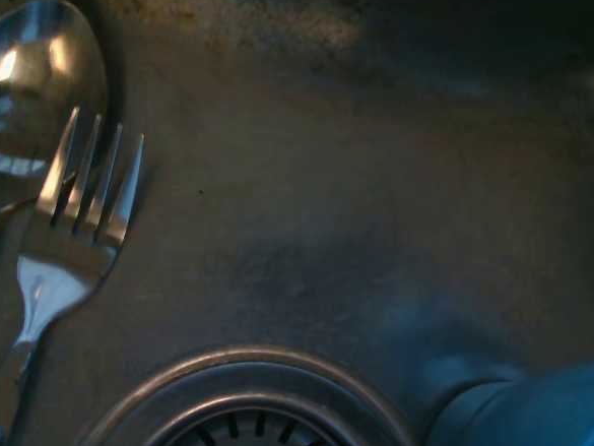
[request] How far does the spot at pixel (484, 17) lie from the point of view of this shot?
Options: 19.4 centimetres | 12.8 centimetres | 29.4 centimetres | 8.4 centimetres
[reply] 19.4 centimetres
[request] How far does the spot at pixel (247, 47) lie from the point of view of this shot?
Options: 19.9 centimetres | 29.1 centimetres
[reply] 19.9 centimetres
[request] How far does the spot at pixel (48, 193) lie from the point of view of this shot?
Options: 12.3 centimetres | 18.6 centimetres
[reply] 18.6 centimetres
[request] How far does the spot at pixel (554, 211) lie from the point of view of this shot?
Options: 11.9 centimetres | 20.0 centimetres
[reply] 20.0 centimetres
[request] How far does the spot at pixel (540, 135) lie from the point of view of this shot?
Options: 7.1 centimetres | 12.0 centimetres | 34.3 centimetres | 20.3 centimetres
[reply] 20.3 centimetres
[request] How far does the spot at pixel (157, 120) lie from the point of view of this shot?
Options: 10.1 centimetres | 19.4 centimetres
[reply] 19.4 centimetres
